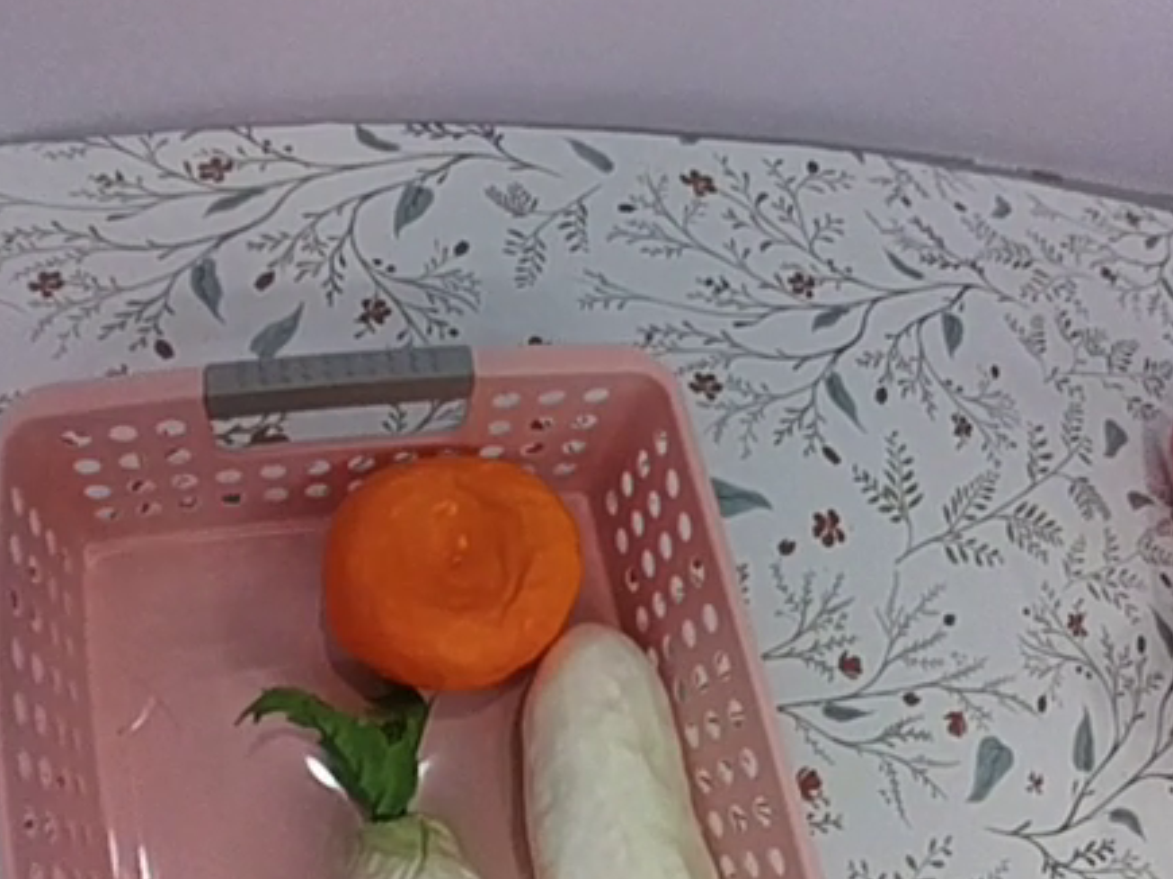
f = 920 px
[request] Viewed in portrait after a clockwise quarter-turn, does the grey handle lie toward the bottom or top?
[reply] top
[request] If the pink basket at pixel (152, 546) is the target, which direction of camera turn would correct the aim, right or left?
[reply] left
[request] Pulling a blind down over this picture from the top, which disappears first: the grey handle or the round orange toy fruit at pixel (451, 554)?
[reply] the grey handle
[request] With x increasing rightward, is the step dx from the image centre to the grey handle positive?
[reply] no
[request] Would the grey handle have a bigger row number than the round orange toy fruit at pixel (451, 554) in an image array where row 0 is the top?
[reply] no
